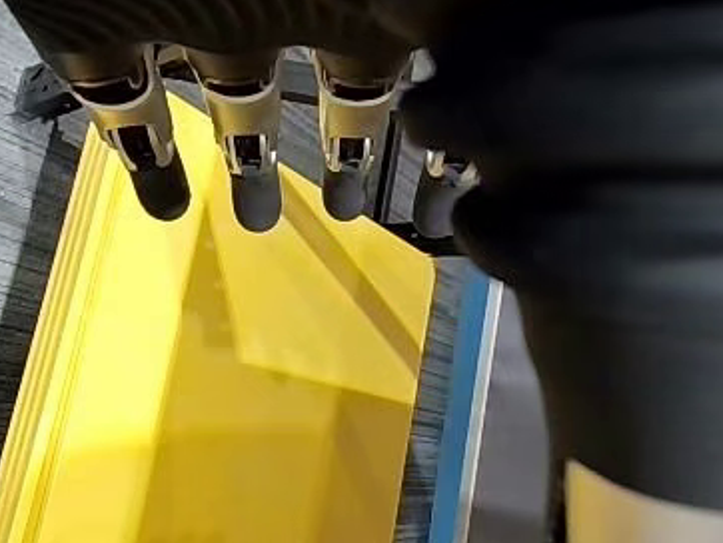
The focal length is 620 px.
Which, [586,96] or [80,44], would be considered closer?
[586,96]

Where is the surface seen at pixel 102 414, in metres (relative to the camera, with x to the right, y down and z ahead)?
(-0.164, 0.090, 0.374)

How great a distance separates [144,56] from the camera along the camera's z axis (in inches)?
4.55

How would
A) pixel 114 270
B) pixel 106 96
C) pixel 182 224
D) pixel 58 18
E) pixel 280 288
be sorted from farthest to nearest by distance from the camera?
pixel 280 288 → pixel 182 224 → pixel 114 270 → pixel 106 96 → pixel 58 18

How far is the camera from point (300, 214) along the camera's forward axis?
0.562 metres

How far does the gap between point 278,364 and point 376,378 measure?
0.526ft

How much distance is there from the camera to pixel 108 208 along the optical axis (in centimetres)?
39.6

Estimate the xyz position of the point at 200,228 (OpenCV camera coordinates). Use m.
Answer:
(-0.120, -0.032, 0.463)

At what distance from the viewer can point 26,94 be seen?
1.763 feet

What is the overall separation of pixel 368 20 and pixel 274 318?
0.450 m

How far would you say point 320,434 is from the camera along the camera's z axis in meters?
0.565

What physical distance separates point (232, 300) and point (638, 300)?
44.8 centimetres

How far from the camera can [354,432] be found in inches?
24.07

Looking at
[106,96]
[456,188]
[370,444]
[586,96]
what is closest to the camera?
[586,96]

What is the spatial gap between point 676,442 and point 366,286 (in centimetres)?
59.2

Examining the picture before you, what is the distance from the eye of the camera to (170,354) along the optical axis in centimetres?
42.7

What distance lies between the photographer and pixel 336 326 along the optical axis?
0.598m

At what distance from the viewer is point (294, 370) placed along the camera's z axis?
541mm

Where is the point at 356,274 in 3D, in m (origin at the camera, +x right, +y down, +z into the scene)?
(-0.006, 0.004, 0.630)

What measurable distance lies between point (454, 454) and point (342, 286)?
1.959 feet

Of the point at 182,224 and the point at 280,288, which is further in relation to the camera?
the point at 280,288

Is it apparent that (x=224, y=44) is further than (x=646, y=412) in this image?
Yes

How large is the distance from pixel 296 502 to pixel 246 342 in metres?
0.156
